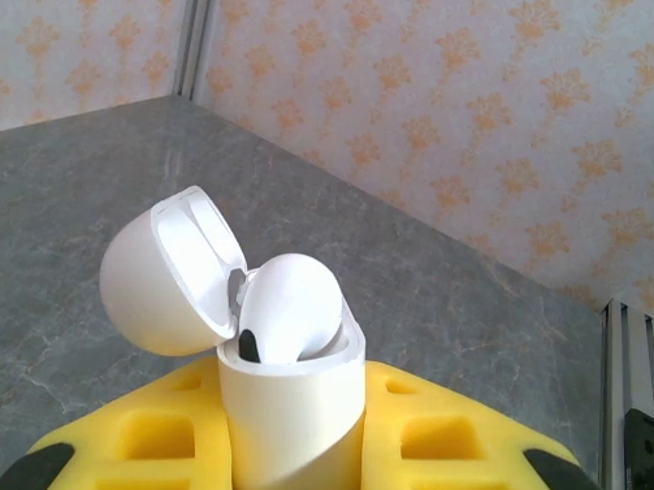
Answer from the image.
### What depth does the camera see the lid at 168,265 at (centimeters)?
around 6cm

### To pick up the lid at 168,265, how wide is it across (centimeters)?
around 2cm

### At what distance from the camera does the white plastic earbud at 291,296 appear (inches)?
around 3in

